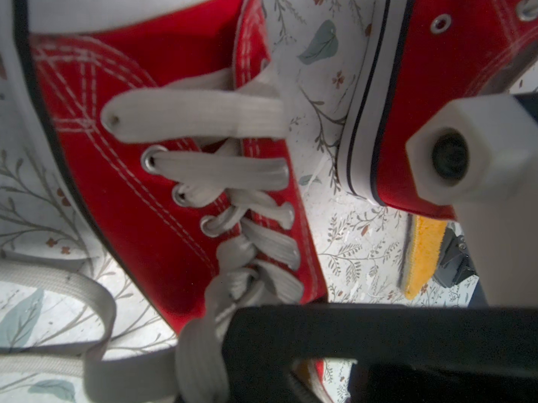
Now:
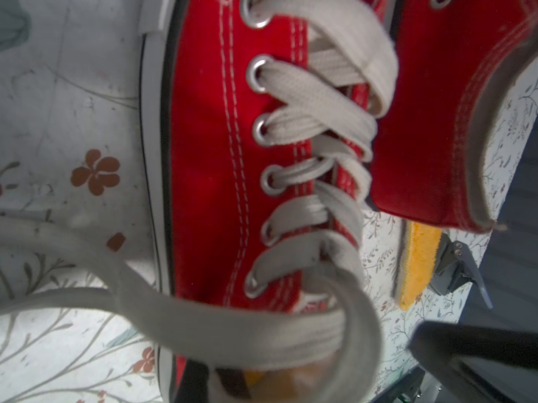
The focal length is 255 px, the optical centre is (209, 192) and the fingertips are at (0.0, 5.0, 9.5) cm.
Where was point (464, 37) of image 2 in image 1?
[459, 59]
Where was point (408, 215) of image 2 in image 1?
[409, 208]
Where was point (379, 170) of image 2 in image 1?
[383, 171]
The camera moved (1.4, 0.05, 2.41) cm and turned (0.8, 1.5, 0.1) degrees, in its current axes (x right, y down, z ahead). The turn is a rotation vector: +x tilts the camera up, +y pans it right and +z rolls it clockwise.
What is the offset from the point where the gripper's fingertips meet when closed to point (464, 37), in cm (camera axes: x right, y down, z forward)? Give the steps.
Same point in image 1: (459, 59)
Lens distortion: small
Corrected for the turn = (459, 59) rotated by (-0.8, -1.5, -0.1) degrees = (444, 66)
Shift in y = 66 - 37 = 29 px
Pixels from centre = 66 - 192 = -126 px
Depth = (focal length · move down - pixels from centre · move ahead) / shift = (255 · 0.05 - (-126) · 2.41) / 29 = (12.75 - (-303.66)) / 29 = 316.41 / 29 = 10.9 cm
Right of the camera ≈ 10.9 cm
Down from the camera ≈ -6.2 cm
Offset = (right, down, depth) - fingertips = (10.9, -6.2, 10.9) - (0.0, 5.0, 9.5) = (10.9, -11.2, 1.4) cm
Between the fingers? no
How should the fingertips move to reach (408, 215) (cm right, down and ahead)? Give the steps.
Same point in image 1: (409, 208)
Lens distortion: small
Corrected for the turn = (409, 208) rotated by (-0.8, -1.5, -0.1) degrees = (399, 211)
Shift in x = 399 - 408 = -9 px, too small to triangulate
Estimated depth ≈ 13.7 cm
Right of the camera = (x - centre x) · depth / focal length = (408 - 209) · 13.7 / 255 = 10.7 cm
Down from the camera = (y - centre y) · depth / focal length = (215 - 192) · 13.7 / 255 = 1.2 cm
Offset = (right, down, depth) - fingertips = (10.7, 1.2, 13.7) - (0.0, 5.0, 9.5) = (10.7, -3.8, 4.2) cm
Between the fingers? no
